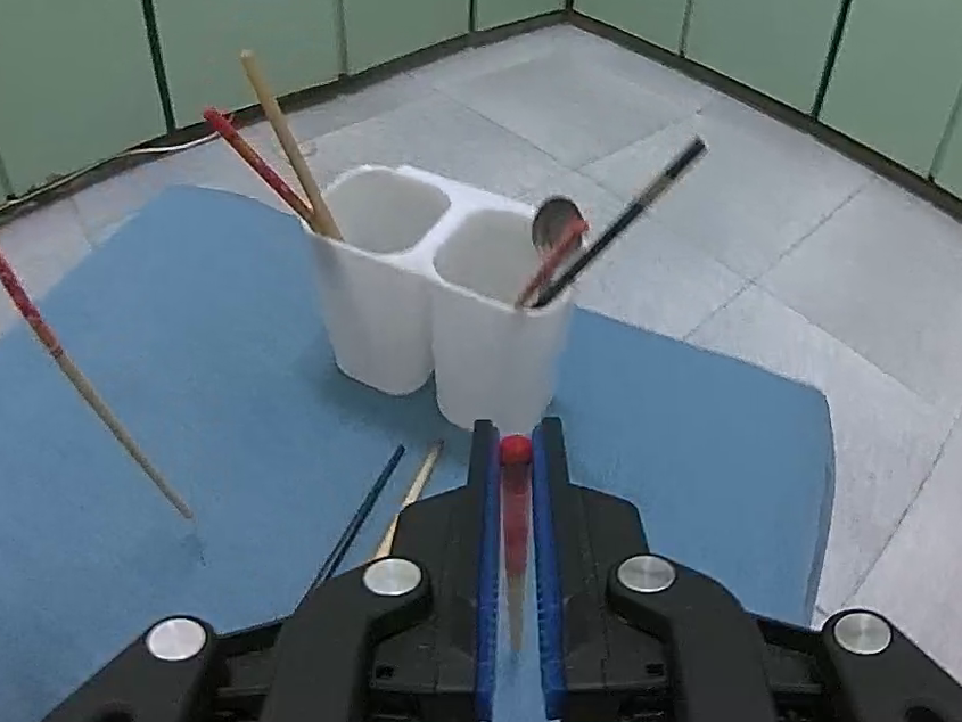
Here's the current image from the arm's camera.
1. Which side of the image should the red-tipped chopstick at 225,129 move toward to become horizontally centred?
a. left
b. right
b
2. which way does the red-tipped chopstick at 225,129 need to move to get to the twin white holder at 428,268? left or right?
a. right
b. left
a
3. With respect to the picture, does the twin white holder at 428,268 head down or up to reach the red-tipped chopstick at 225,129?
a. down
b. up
b
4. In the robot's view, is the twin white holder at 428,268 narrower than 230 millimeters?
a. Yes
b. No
a
